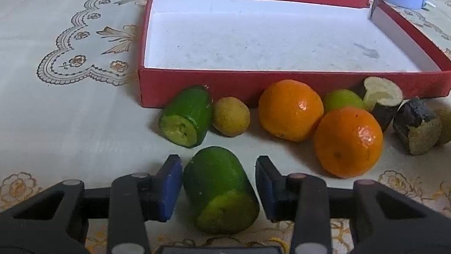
Which way the small yellow fruit at (230, 112) moves to reach the cut green fruit at (337, 99), left or right in the image: right.
the cucumber stub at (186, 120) is the destination; in depth from the camera, the red box at (234, 40) goes closer
For the cucumber stub to get to the cut green fruit at (337, 99), it must be dragged across the image to the right.
Relative to the red box at (234, 40), the cut green fruit at (337, 99) is on the right in the image.
